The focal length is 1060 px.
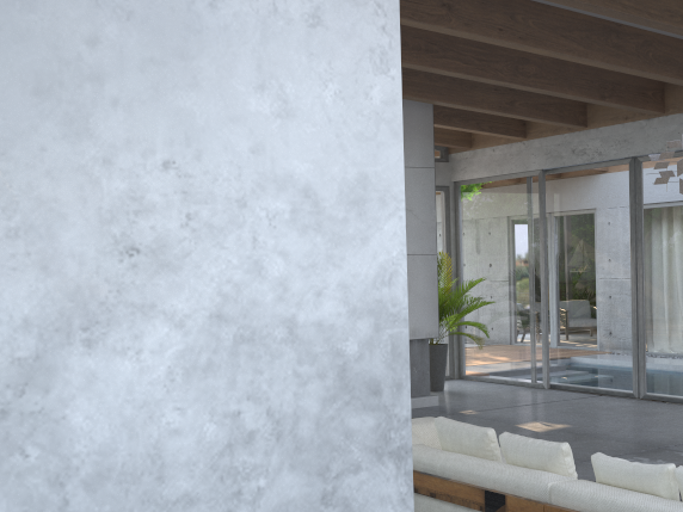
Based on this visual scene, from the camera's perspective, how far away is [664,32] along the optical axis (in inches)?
377

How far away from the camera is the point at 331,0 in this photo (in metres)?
1.79

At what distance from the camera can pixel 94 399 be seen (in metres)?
1.57

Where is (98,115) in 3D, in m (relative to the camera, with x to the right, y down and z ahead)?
(-0.35, -0.20, 1.58)

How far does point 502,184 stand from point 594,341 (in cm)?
252

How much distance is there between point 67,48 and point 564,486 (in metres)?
3.91

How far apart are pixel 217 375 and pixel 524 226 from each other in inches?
473

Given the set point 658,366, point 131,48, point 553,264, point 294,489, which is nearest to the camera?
point 131,48

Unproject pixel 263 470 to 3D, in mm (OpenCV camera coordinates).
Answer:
(-127, 348, 1702)

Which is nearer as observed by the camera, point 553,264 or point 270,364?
point 270,364

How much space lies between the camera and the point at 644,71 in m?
9.50

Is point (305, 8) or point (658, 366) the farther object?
point (658, 366)

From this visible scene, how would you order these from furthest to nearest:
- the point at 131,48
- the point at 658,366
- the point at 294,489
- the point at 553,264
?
the point at 553,264 > the point at 658,366 > the point at 294,489 > the point at 131,48

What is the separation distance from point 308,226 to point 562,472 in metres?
3.82

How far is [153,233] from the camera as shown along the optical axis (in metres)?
1.62

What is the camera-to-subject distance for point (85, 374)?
1.56 meters

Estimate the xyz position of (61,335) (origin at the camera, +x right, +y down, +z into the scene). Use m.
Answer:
(-0.40, 0.12, 1.55)

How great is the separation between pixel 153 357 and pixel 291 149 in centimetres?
41

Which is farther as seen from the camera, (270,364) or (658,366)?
(658,366)

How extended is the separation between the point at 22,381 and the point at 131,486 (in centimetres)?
23

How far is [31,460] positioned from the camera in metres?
1.52

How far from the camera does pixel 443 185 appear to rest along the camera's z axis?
14581 millimetres

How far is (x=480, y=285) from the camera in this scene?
14207mm
